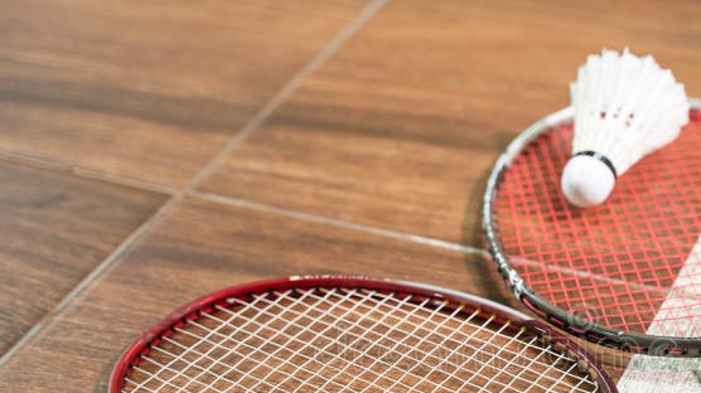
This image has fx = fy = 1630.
- Give me the longest visible dimension of the white shuttlecock at pixel (619, 121). Roughly is fine. Don't use digits.
- three inches
- How wide is the white shuttlecock at pixel (619, 121) from the gripper's point of view? Roughly is fine. Don't use digits.
- two inches
- What's the depth to the white shuttlecock at pixel (619, 121)? Roughly is fine. Don't use digits.
- thirty-three inches
